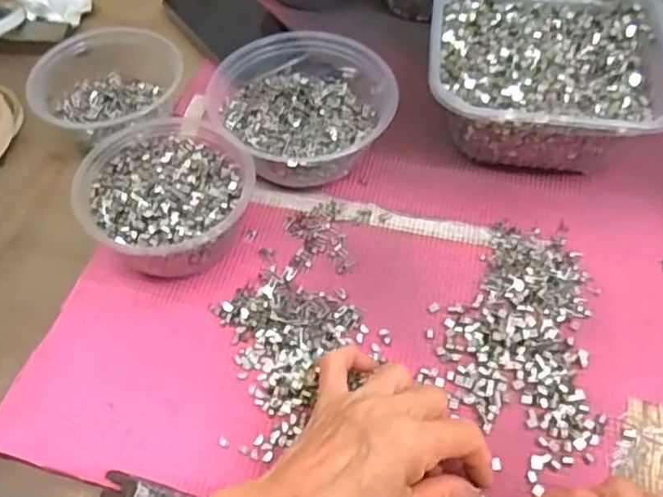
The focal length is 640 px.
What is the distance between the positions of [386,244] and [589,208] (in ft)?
0.507

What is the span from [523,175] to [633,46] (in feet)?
0.437

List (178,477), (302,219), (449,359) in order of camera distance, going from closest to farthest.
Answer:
1. (178,477)
2. (449,359)
3. (302,219)

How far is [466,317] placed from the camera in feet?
1.392

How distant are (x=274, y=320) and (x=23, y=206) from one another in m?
0.236

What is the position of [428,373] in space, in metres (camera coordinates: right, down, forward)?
(0.060, 0.078, 0.401)

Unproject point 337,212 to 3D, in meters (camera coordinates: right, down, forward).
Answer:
(0.004, -0.027, 0.477)

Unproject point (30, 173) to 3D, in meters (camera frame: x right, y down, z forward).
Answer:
(-0.245, -0.061, 0.518)

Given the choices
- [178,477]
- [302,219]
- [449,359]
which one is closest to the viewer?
[178,477]

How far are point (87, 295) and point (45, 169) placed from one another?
0.462 ft

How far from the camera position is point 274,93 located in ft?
1.686

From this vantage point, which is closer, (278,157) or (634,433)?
(634,433)

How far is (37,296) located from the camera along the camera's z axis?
43.8 centimetres

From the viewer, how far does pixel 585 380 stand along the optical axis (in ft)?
1.314

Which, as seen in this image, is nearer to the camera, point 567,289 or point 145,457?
point 145,457

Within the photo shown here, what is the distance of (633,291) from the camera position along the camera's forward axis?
439 mm

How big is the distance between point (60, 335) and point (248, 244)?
139 mm

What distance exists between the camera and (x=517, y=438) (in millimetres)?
382

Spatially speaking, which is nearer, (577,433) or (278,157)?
(577,433)

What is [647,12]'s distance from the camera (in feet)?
1.658

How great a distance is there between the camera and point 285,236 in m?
0.464

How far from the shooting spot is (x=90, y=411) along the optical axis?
39.0 cm

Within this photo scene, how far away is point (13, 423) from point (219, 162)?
21.0 cm
